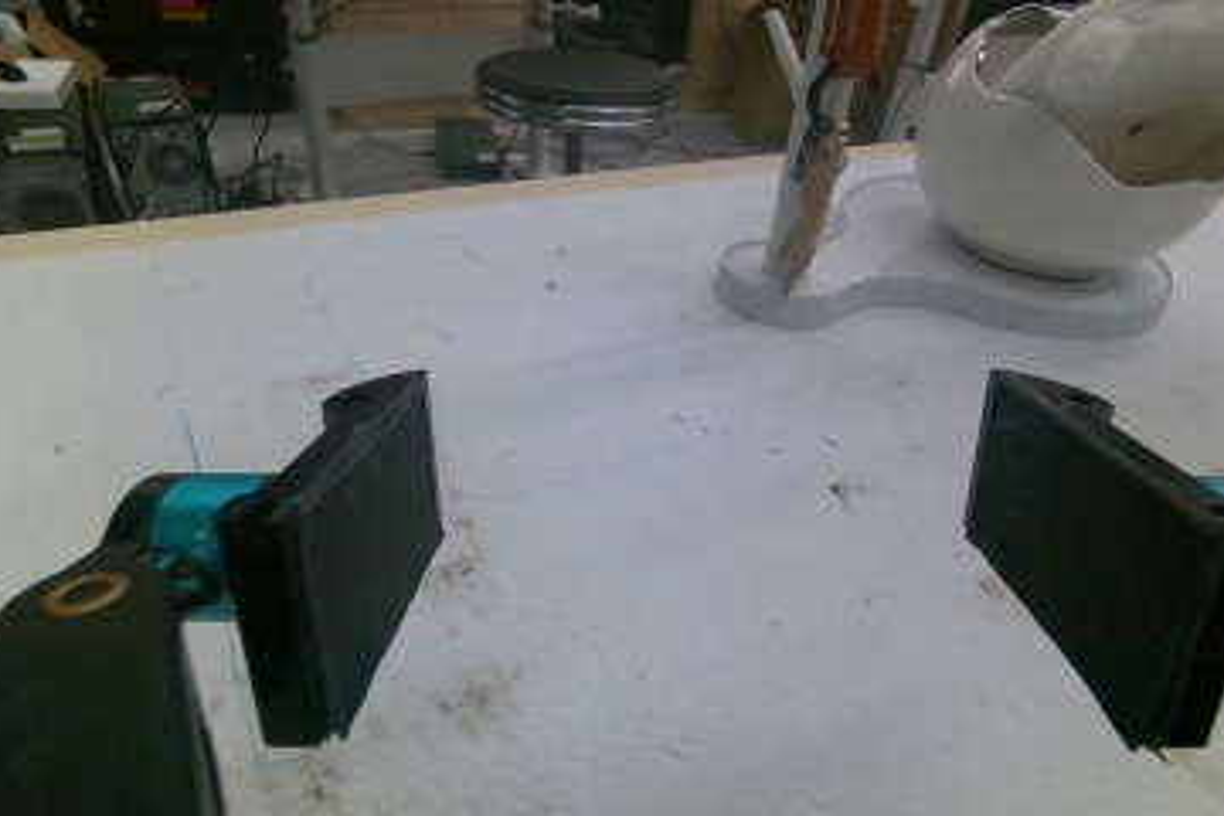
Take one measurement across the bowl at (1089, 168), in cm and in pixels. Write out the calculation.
Real size ≈ 12.7 cm
Edges: (937, 82), (1185, 236)
Size in pixels = √((1185 − 937)² + (236 − 82)²) = 292 px
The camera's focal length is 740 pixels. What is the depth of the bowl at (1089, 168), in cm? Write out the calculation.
Depth = focal length × real size / size in pixels = 740 × 12.7 / 292 = 32.2 cm
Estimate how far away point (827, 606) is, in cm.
19.4
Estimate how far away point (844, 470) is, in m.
0.239
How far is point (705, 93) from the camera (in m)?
2.795
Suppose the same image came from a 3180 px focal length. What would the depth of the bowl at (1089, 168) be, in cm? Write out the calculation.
Depth = focal length × real size / size in pixels = 3180 × 12.7 / 292 = 138.3 cm
